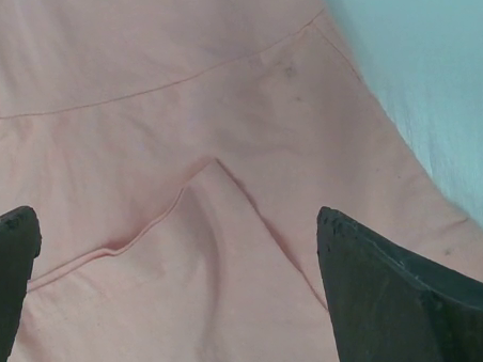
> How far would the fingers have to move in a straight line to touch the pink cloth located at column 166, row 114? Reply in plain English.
Estimated at 11.0 centimetres.
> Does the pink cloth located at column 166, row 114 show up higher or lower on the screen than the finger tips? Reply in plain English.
In the photo, the pink cloth located at column 166, row 114 appears higher than the finger tips.
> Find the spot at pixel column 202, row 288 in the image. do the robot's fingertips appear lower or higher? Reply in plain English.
The robot's fingertips are higher in the image.
